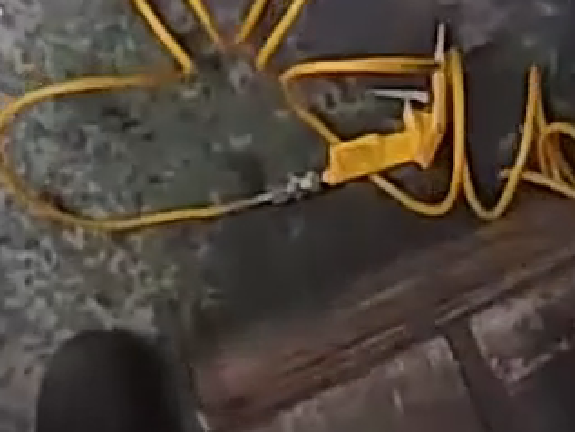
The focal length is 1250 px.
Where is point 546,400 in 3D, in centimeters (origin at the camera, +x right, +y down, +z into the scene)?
(18.0, 12.7, 87.1)

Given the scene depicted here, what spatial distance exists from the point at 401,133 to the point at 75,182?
295 mm

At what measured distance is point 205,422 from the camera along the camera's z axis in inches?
36.52

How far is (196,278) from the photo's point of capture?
3.741 ft

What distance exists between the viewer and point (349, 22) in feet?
3.655

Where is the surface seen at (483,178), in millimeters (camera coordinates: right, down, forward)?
(179, -34, 1146)

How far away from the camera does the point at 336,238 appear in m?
1.150

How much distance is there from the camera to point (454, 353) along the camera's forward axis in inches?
33.78

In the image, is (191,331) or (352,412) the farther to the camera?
(191,331)

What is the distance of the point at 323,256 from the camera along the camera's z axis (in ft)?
3.801

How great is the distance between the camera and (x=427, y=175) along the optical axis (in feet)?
3.652

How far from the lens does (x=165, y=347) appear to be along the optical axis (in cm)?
114.1

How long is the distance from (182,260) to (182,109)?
137 mm

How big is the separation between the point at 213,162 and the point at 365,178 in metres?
0.139

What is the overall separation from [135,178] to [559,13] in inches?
16.53

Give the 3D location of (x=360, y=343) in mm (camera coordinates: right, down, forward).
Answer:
(52, 92, 902)

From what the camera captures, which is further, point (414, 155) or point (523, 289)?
point (414, 155)

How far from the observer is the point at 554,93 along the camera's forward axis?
116.3 cm

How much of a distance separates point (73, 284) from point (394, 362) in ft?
1.256

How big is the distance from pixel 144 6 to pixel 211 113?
11.2 centimetres
